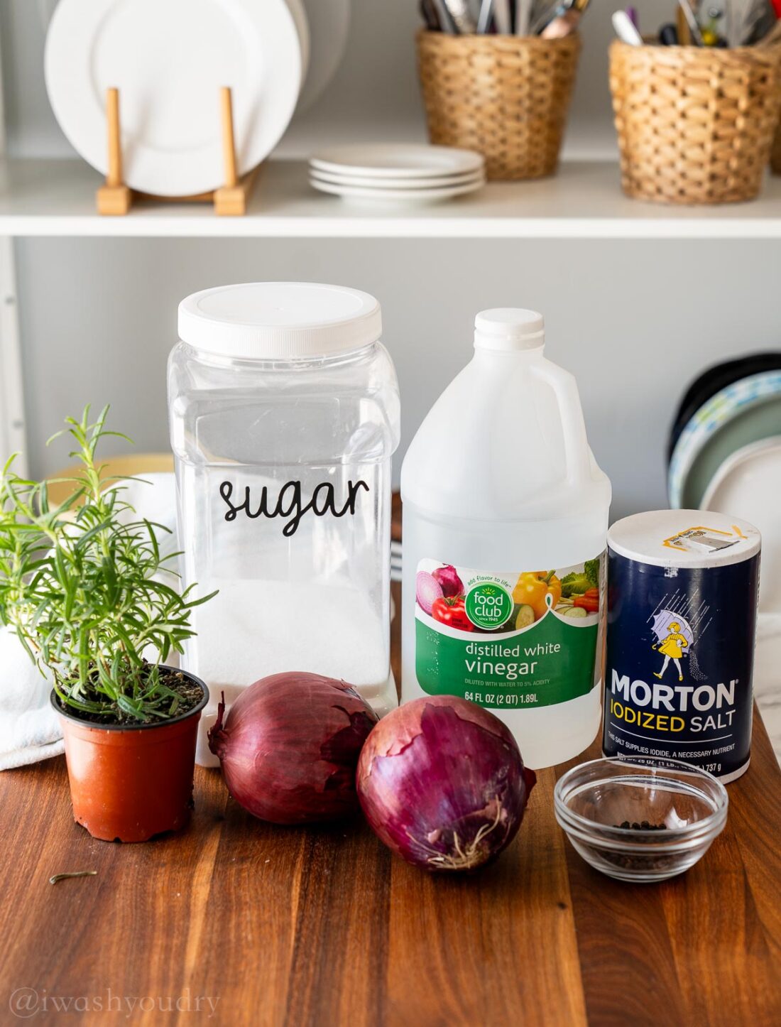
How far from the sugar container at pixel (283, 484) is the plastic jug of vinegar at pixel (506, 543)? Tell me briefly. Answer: They're about 5.0 in apart.
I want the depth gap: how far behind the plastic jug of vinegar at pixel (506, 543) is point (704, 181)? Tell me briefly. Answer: Just about 8.1 in.
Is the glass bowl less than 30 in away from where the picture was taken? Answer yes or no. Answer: no
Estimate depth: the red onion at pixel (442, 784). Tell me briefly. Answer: Estimated at 34.4 in.
